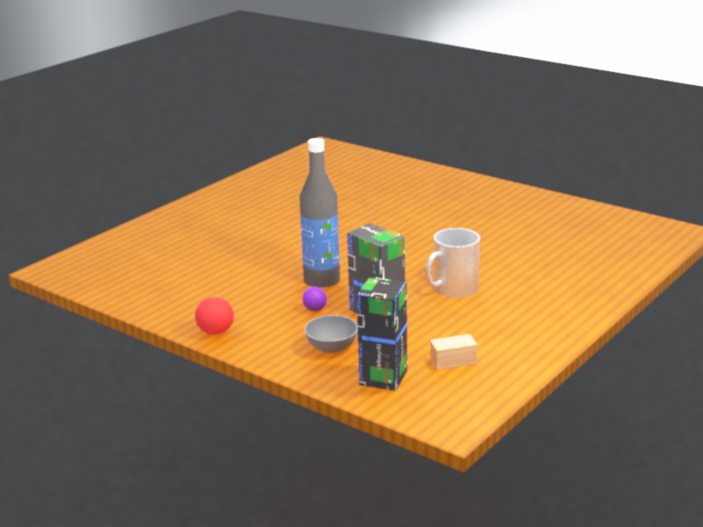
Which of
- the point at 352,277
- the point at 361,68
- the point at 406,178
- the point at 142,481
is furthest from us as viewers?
the point at 361,68

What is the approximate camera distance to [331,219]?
2.25m

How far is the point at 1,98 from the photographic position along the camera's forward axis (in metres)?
6.36

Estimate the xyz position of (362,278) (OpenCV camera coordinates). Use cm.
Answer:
(2.1, 2.9, 215.3)

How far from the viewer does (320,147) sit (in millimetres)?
2200

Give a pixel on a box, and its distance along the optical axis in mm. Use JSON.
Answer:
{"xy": [382, 333], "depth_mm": 1903}

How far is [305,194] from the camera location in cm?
223.4

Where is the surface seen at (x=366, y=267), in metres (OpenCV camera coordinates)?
(0.029, 0.007, 2.132)

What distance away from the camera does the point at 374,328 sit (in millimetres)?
1904

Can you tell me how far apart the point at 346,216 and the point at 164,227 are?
1.374ft

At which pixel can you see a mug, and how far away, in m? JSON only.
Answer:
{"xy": [454, 263], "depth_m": 2.217}

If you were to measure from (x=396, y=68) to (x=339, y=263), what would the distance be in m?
4.52

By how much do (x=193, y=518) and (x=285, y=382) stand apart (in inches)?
44.40

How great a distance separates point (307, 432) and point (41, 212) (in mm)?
2080

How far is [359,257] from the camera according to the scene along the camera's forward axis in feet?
7.01

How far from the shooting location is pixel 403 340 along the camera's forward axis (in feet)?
6.40

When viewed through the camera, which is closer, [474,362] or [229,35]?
[474,362]

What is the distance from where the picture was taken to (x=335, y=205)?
2.25 metres
